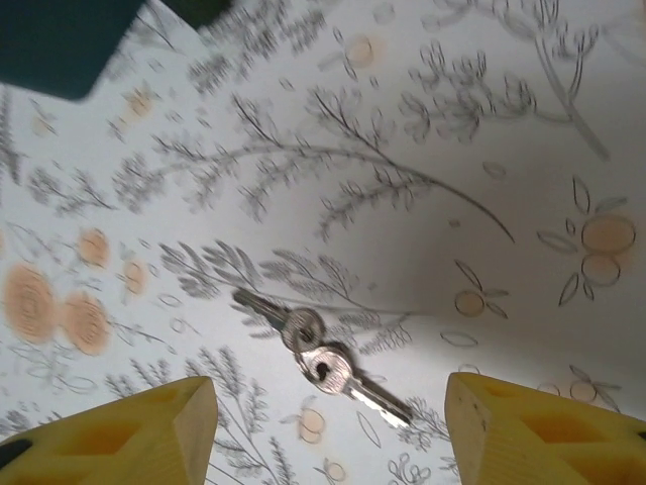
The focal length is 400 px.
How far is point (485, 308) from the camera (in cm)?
12.3
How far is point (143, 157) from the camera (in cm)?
16.6
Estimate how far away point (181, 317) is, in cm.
16.6
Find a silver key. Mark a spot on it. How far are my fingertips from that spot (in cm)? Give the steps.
Where the fingertips would meet: pixel (330, 392), depth: about 9.3 cm
Silver key: pixel (328, 364), depth: about 14.3 cm
Ahead = object depth - fingertip depth = 14.3 - 9.3 = 5.0 cm
Right of the fingertips: about 0.0 cm
Down from the fingertips: about 0.9 cm
Distance = sqrt(ahead^2 + right^2 + down^2) = sqrt(5.0^2 + 0.0^2 + 0.9^2) = 5.1 cm
